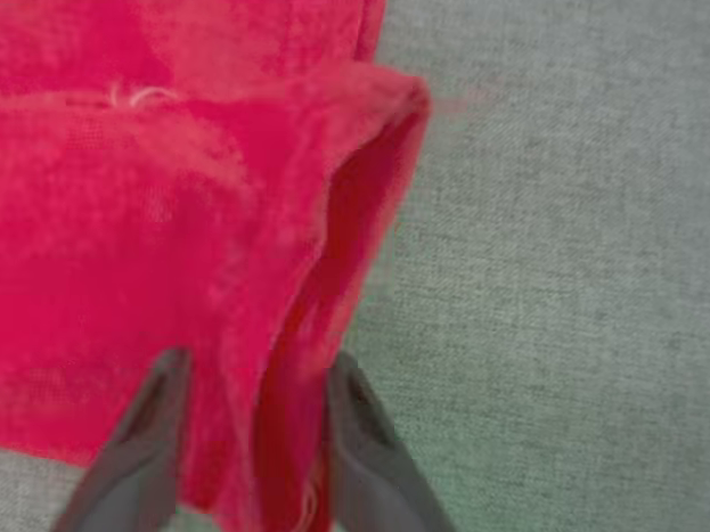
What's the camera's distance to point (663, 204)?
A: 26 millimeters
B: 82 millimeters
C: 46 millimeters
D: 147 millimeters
D: 147 millimeters

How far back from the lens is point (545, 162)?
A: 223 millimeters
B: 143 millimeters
B: 143 millimeters

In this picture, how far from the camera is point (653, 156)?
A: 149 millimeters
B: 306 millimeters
A: 149 millimeters

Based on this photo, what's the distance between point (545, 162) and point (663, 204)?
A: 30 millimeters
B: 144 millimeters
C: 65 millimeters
A: 30 millimeters

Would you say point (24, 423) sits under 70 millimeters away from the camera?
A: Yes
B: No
B: No

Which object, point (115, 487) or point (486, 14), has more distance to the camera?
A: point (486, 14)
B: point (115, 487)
A: point (486, 14)

